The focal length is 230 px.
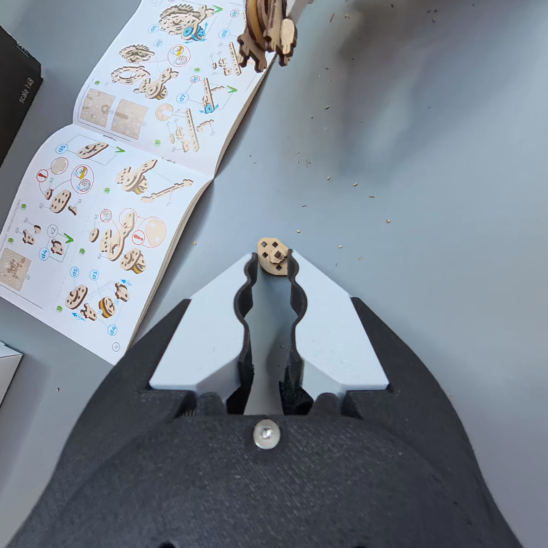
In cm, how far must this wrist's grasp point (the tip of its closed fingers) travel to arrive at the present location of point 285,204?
3.9

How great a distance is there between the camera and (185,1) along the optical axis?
20.1cm

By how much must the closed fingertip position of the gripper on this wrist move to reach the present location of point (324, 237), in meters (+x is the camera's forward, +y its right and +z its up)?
(0.006, 0.036, 0.011)

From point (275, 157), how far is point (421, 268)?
127mm

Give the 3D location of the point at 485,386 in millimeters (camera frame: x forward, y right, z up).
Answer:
(134, 123, -66)

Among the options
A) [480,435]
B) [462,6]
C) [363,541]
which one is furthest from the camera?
[462,6]

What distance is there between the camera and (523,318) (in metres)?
0.136

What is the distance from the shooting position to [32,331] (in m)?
0.176

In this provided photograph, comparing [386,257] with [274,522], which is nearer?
[274,522]

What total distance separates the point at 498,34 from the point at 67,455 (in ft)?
1.026

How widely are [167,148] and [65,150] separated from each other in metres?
0.082

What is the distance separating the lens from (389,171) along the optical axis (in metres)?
0.159

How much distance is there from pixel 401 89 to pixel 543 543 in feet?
0.927

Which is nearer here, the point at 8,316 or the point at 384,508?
the point at 384,508

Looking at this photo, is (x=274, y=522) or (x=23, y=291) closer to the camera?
(x=274, y=522)

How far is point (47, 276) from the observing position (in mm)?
176

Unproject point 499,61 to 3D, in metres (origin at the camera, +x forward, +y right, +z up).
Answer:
(0.160, 0.156, 0.148)

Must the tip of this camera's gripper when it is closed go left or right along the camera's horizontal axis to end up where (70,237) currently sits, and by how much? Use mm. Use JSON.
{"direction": "left", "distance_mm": 154}

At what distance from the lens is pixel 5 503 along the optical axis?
160 mm

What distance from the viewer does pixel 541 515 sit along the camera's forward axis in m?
0.122

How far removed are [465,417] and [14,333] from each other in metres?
0.317

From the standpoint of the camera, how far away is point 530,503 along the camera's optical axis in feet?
0.405

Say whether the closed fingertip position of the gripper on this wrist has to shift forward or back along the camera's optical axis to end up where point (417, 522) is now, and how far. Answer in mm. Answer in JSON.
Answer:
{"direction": "back", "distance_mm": 114}

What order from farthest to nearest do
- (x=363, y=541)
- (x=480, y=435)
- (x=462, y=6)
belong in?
(x=462, y=6) > (x=480, y=435) > (x=363, y=541)

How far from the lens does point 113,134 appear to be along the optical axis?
0.190 meters

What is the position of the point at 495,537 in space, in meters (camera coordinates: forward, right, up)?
(0.040, 0.039, -0.046)

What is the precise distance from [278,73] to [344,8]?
0.073 meters
